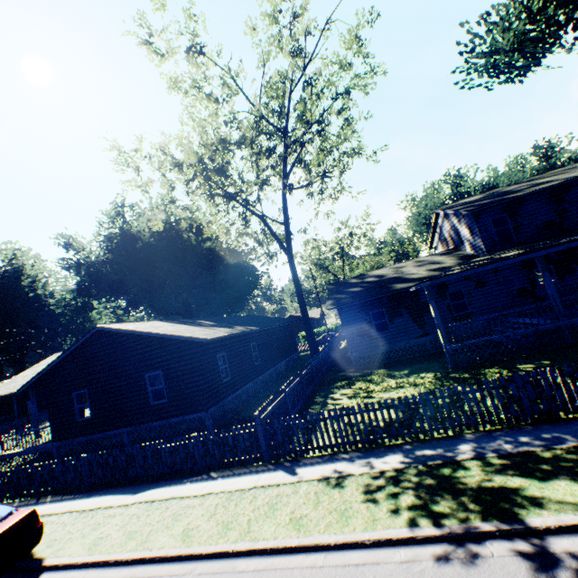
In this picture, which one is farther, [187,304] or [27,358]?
[27,358]

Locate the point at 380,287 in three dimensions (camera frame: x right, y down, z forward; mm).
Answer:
(6324, -93, 19938)

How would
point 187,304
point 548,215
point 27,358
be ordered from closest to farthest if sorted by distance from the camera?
point 548,215
point 187,304
point 27,358

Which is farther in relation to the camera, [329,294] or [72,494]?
[329,294]

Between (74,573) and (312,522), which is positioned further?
(74,573)

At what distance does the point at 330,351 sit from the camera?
88.7 feet

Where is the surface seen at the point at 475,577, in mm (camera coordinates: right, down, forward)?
(2619, 4052, 4059)

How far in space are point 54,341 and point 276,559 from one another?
263 feet

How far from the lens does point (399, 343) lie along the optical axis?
1925 centimetres

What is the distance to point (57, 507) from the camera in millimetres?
9953

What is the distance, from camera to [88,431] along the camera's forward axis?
52.4 feet

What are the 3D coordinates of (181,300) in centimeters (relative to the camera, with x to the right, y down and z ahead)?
(-1415, 149, 3822)

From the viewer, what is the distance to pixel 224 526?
650cm

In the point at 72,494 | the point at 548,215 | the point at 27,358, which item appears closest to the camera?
the point at 72,494

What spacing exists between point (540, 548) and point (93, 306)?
141 feet

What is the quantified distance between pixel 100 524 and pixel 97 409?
952cm

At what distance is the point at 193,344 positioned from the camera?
14742 mm

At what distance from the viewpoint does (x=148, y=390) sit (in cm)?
1514

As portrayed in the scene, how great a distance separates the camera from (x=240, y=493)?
769 cm

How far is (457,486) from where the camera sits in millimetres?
5801

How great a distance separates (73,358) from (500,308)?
25700 mm

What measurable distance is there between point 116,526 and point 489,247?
22221mm

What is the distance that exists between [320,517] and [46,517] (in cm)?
957
